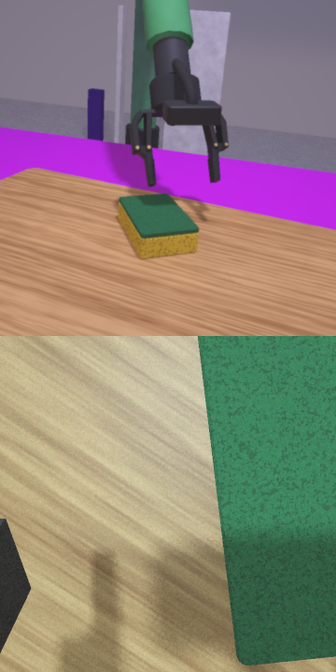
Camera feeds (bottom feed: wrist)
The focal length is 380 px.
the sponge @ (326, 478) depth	109 millimeters
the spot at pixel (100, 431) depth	151 millimeters
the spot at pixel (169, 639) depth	152 millimeters
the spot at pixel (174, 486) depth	148 millimeters
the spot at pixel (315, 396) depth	108 millimeters
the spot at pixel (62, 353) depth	150 millimeters
